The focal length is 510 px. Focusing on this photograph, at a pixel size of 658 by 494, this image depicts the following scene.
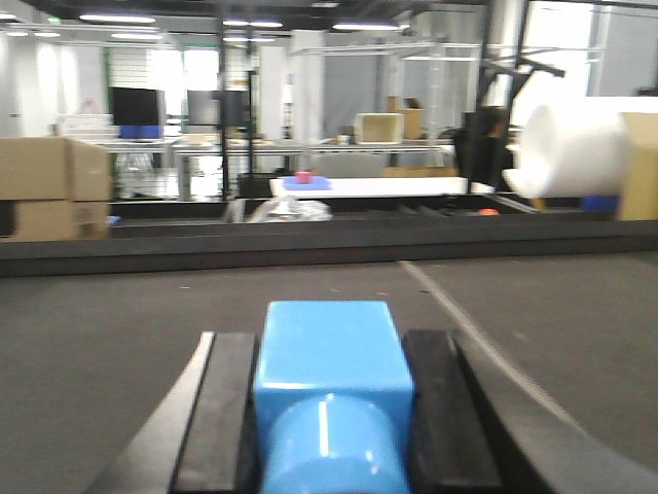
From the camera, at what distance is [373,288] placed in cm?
101.0

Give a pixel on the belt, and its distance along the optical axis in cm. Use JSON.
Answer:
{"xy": [103, 340], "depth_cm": 79.2}

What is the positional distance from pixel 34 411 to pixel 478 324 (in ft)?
2.144

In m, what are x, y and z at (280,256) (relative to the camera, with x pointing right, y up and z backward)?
(-0.108, -0.059, -1.129)

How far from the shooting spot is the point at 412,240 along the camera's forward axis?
3.848ft

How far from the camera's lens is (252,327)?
0.836 m

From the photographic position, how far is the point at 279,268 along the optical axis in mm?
1125

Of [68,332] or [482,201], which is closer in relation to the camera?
[68,332]

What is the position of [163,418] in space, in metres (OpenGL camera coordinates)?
(-0.029, -0.033, -0.089)

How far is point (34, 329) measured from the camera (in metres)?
0.825

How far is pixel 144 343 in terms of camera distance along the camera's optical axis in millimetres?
782

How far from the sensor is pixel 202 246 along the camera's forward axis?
3.591ft

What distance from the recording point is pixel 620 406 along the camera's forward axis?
63.8cm

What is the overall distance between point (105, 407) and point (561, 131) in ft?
4.648

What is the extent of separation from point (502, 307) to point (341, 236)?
37.3 cm

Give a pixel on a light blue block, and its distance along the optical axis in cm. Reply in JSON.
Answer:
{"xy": [330, 359], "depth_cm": 9.3}

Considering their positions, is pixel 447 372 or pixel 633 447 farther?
pixel 633 447

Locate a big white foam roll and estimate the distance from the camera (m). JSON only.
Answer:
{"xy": [576, 143], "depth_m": 1.526}

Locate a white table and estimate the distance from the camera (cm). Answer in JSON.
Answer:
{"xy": [371, 186], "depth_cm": 239.1}

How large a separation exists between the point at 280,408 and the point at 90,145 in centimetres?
120.5

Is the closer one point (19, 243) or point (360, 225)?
point (19, 243)
